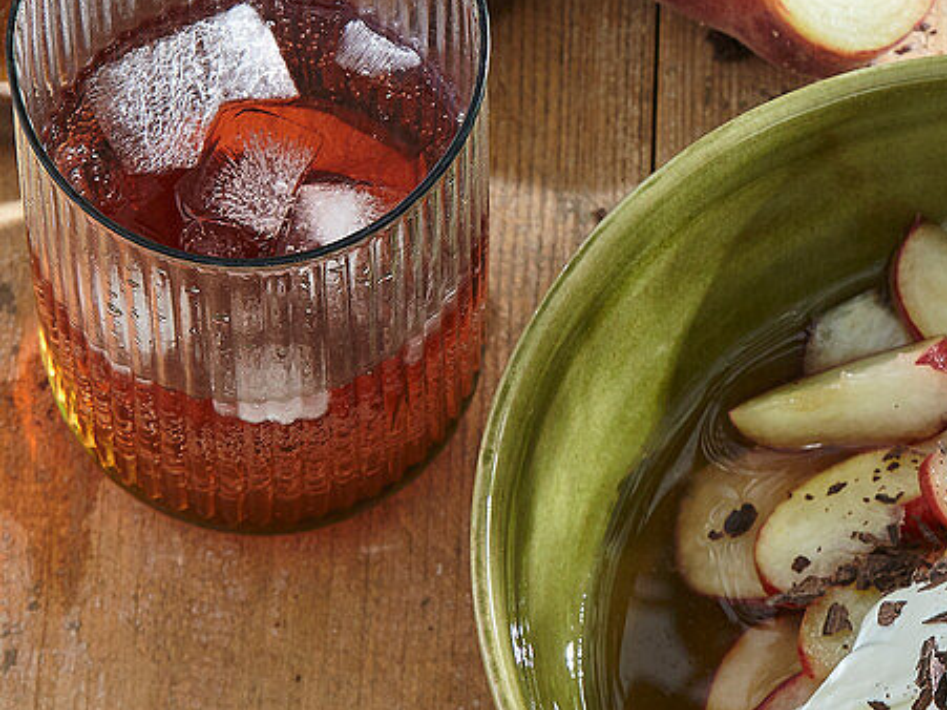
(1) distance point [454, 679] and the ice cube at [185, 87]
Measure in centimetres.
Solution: 11.3 centimetres
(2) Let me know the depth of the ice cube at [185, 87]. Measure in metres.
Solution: 0.629 metres
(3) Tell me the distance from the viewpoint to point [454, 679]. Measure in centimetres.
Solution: 63.6 centimetres
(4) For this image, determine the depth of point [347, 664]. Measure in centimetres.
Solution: 63.6 centimetres
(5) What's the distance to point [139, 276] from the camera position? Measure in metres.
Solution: 0.594 metres
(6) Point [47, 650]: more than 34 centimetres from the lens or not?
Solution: Yes
